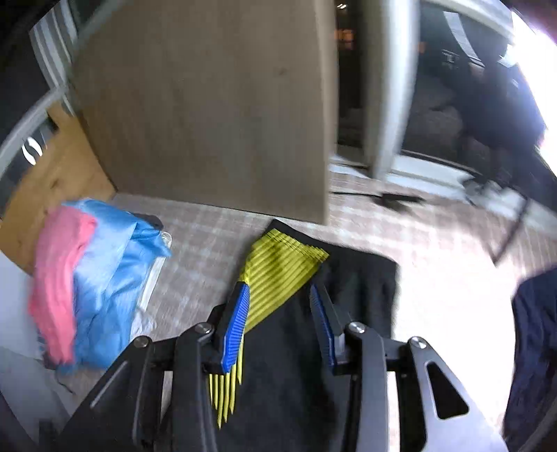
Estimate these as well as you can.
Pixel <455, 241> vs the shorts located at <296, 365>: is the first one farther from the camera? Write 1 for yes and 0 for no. 1
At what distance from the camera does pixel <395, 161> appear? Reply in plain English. 31.0 centimetres.
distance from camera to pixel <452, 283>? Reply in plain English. It's about 20.8 centimetres away.
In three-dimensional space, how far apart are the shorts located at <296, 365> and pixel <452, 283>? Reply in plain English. About 22.4 centimetres, straight-line.
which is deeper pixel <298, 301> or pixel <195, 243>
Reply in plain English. Pixel <195, 243>.
